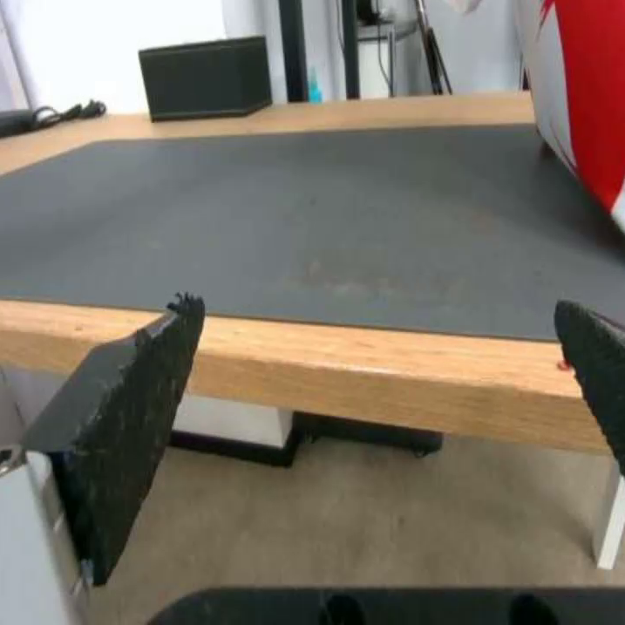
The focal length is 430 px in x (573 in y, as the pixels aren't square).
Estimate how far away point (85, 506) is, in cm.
7.6
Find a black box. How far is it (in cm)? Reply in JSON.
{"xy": [220, 78], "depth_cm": 74.0}
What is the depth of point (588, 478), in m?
1.170
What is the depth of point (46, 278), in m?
0.330
